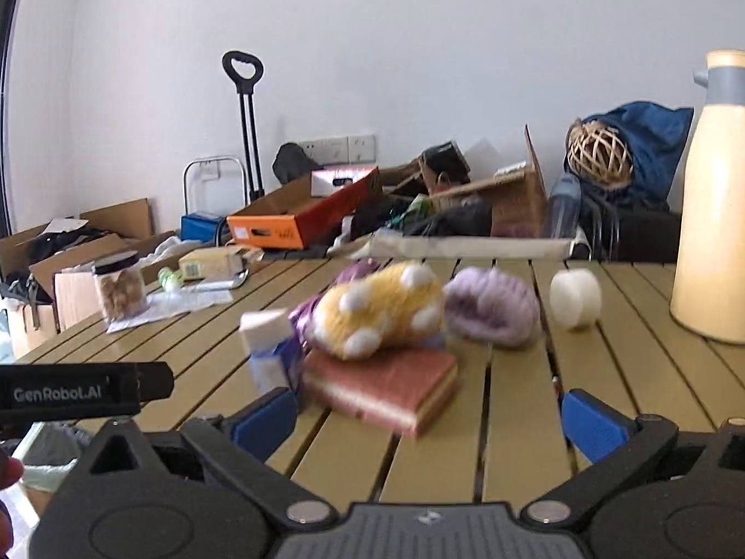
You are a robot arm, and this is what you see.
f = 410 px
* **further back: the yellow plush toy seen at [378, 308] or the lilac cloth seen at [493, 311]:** lilac cloth
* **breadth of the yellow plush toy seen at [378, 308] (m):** 0.054
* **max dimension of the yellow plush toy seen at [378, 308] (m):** 0.103
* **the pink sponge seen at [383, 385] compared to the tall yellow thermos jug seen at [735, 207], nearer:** pink sponge
